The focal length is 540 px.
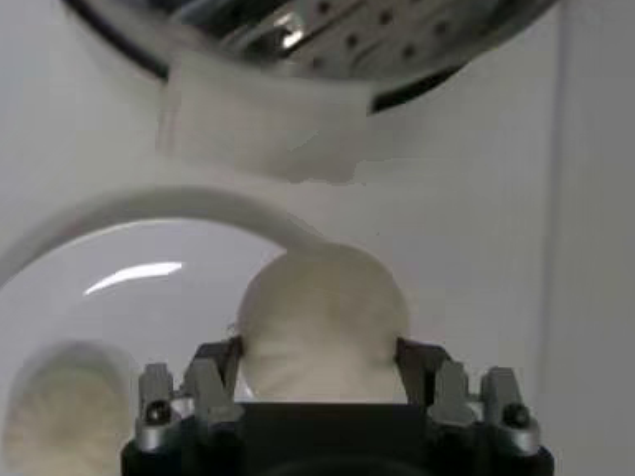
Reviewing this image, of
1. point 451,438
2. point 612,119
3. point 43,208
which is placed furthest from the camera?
point 612,119

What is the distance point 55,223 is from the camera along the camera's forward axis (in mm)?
395

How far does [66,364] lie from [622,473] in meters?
0.406

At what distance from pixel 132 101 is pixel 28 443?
0.265 meters

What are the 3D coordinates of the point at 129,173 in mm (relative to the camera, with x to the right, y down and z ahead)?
(-146, -50, 409)

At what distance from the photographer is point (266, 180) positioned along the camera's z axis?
44.1 centimetres

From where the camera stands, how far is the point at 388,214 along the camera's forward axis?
0.470 meters

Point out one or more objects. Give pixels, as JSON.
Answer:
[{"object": "baozi", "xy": [320, 318]}]

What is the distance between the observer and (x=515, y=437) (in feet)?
0.489

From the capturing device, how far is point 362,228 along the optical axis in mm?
463

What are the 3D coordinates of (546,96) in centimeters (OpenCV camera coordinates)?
(21.5, -13.4, 51.3)

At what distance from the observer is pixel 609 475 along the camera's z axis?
0.402m

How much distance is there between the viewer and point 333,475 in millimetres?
134

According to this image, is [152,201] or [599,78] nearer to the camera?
[152,201]

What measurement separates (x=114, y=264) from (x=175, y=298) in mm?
52

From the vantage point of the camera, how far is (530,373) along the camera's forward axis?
0.491m

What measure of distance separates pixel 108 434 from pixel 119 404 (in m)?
0.023
